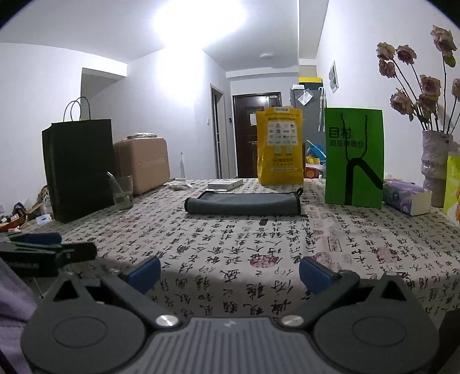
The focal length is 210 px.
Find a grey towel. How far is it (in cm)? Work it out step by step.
Location: (210, 203)
Opposite edges: (184, 204), (299, 201)
Size in pixels = sqrt((299 - 184)^2 + (204 - 201)^2) = 115 px
Actual size ≈ 28.8 cm
Depth = focal length * actual size / size in pixels = 210 * 28.8 / 115 = 52.6 cm
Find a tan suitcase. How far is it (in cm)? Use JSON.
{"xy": [143, 158], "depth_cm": 80.3}
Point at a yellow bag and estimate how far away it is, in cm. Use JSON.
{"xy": [280, 162], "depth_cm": 79.7}
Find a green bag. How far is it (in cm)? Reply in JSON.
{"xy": [355, 152], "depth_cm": 48.6}
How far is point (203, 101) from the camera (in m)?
3.28
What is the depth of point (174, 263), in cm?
31.2
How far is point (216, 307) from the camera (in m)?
0.28
